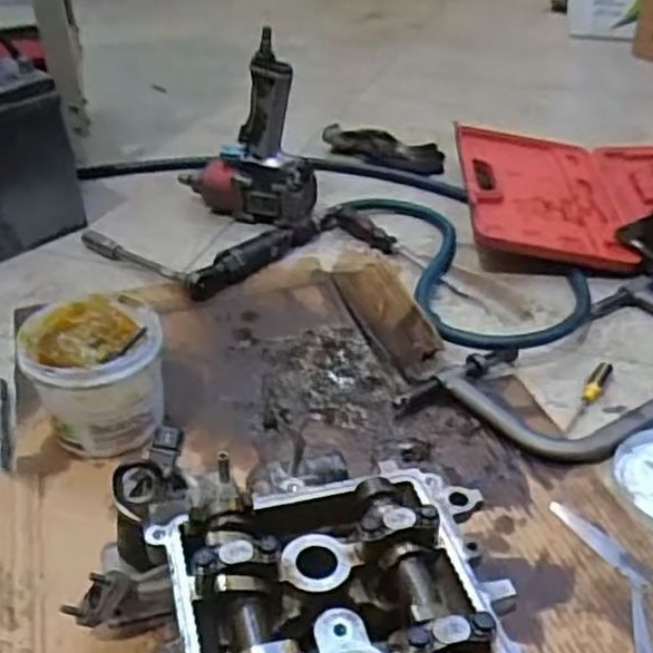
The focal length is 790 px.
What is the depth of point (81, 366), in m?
0.662
